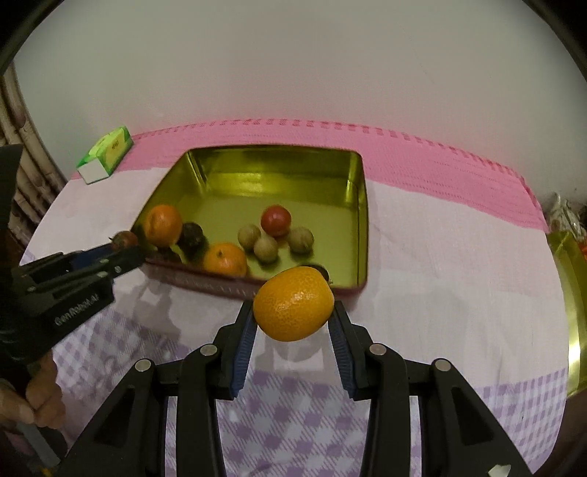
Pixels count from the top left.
i wonder if the small oval orange fruit at [294, 303] is wider than 9 centimetres
Yes or no? Answer: no
